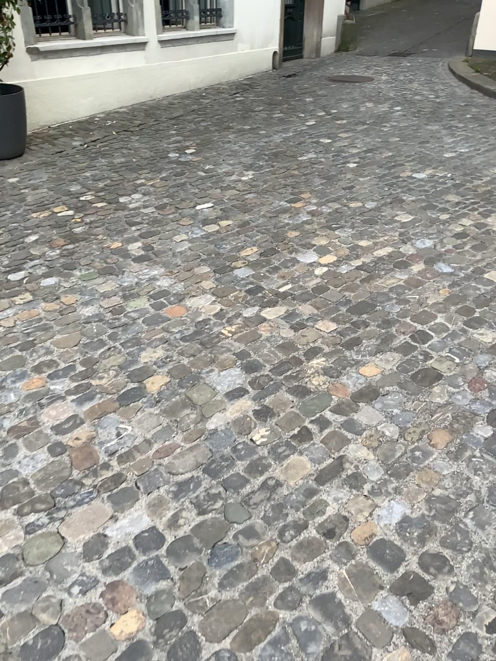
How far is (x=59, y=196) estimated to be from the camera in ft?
13.3

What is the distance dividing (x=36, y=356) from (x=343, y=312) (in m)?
1.43

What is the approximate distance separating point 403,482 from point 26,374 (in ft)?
5.07

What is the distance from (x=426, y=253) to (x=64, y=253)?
2.13 metres

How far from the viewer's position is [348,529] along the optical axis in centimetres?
164

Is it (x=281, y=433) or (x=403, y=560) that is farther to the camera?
(x=281, y=433)

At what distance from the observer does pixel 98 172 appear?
14.8ft

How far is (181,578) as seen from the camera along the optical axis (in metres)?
1.52

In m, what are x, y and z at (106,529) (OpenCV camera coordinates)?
(-0.43, 0.62, 1.65)

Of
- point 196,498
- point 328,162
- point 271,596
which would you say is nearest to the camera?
point 271,596

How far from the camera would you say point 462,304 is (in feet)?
8.88

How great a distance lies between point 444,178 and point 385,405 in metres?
2.86

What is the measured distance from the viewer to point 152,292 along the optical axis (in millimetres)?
2826

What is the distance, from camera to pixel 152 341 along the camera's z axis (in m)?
2.46

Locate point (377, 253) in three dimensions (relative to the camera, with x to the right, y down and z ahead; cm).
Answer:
(76, -41, 320)

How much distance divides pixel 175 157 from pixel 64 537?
12.6 ft

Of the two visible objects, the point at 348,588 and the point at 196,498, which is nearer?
the point at 348,588

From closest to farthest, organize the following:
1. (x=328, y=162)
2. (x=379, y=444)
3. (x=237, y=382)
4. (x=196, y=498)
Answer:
(x=196, y=498) < (x=379, y=444) < (x=237, y=382) < (x=328, y=162)

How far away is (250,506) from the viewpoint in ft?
5.63

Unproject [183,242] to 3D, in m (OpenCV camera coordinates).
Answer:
(-0.39, -0.49, 3.33)

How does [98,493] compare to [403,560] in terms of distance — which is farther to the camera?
[98,493]

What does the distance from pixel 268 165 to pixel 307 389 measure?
292cm

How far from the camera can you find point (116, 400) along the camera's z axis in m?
2.14
